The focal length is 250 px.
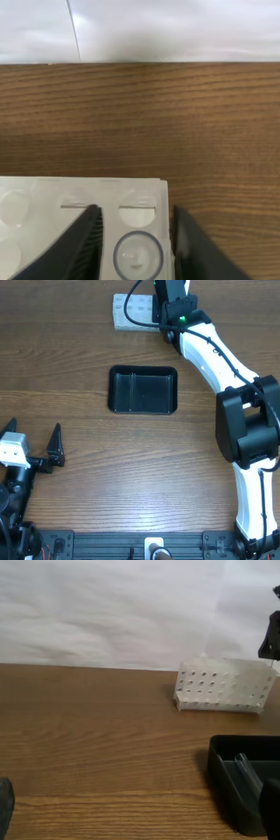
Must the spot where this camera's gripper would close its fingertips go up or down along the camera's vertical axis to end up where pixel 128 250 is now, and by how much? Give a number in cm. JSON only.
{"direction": "down", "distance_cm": 2.0}

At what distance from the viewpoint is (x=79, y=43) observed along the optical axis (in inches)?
9.95

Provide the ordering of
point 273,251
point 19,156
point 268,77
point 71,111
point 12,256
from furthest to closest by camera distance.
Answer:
point 268,77, point 71,111, point 19,156, point 273,251, point 12,256

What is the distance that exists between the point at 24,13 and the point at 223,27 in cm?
18.1

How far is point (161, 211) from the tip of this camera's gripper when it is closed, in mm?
28

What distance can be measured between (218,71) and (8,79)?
223mm

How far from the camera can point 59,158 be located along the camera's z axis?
0.754 ft

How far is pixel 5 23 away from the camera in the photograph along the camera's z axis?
22.6 cm

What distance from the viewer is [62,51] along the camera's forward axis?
10.17 inches

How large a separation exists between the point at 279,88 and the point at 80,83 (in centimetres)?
21.1

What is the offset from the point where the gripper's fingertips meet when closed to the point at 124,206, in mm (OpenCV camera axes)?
(-7, 2, 25)

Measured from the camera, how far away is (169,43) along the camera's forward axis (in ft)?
0.849

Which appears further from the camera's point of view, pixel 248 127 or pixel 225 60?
pixel 225 60

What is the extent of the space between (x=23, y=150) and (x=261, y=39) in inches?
10.15

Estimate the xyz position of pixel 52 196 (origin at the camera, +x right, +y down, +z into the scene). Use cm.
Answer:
(-4.3, 2.8, 12.3)

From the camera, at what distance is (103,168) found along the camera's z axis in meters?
0.228

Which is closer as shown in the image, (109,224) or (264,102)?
(109,224)

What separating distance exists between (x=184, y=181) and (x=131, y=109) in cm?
8.8

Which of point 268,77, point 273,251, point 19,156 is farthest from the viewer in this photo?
point 268,77

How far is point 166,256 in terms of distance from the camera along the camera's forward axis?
11.4 centimetres

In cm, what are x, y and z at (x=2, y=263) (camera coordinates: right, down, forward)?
(-6.3, 5.7, 11.4)

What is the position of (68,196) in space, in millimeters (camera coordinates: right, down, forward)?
(-35, 28, 123)

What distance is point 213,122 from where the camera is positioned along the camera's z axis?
0.252m

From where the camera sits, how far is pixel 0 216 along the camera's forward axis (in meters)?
0.120

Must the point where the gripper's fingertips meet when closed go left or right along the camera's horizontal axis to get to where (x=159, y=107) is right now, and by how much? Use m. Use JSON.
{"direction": "right", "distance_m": 0.020}

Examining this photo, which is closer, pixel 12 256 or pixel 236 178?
pixel 12 256

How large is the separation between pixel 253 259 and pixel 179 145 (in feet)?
0.368
